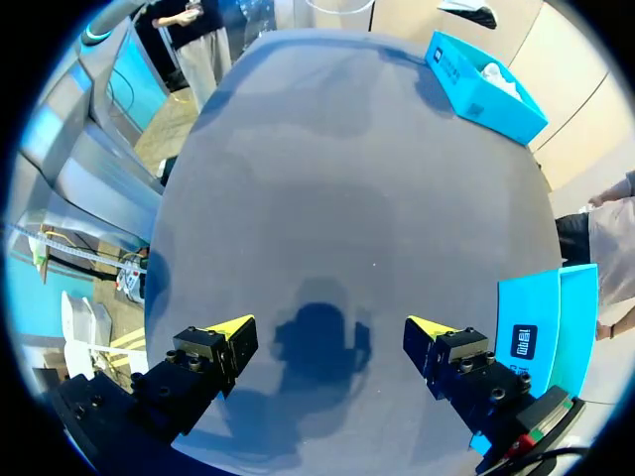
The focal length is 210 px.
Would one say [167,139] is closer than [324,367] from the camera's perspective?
No

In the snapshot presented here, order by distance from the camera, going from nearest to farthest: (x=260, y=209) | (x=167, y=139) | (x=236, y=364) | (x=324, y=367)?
1. (x=236, y=364)
2. (x=324, y=367)
3. (x=260, y=209)
4. (x=167, y=139)

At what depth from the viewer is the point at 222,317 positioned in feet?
0.867

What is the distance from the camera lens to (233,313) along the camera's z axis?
26.7 centimetres

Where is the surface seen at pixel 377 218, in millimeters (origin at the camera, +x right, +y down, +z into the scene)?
(69, -38, 307)

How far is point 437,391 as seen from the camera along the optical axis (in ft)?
0.189

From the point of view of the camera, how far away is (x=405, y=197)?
318mm

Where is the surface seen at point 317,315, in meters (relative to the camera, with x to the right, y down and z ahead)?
(-0.020, 0.097, 0.271)

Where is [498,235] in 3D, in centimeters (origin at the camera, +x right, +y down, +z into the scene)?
(32.3, -1.6, 30.8)

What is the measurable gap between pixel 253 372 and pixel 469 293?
0.358m

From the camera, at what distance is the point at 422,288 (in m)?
0.283

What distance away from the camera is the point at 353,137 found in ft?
1.134

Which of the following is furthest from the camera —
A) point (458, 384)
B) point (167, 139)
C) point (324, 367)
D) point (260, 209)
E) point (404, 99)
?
point (167, 139)

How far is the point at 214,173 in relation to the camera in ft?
1.056

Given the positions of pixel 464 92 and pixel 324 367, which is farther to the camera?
pixel 464 92

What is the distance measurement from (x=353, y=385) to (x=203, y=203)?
14.72 inches

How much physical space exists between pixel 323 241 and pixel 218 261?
0.164 m

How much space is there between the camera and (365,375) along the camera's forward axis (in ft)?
0.823

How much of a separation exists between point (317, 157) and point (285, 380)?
1.163 feet

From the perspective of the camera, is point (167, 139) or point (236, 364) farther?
point (167, 139)

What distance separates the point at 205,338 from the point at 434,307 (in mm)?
298

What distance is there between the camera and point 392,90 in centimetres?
39.3

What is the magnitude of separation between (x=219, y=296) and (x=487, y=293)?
0.437 meters
